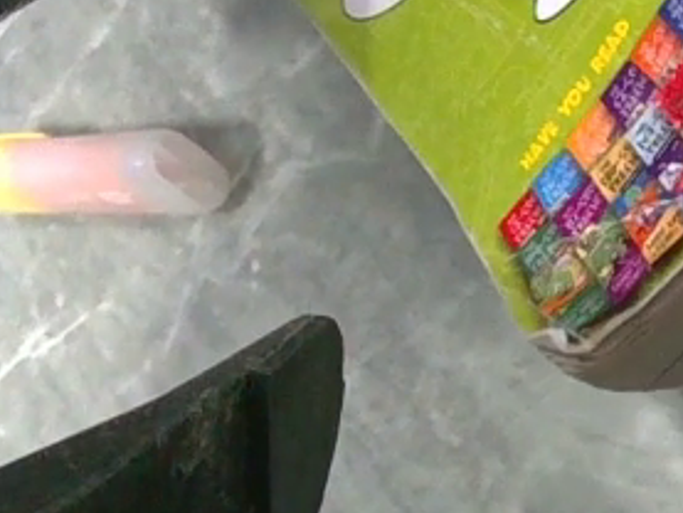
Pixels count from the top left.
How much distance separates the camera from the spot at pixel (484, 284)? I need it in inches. I'd say 7.8 in.
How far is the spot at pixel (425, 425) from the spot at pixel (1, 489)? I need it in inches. Somewhere around 4.7 in.
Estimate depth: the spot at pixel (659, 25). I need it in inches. 5.3 in or so.
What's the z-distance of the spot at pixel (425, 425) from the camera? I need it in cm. It's 21.0 cm away.
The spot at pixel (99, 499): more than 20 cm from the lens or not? no
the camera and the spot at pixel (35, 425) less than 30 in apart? yes
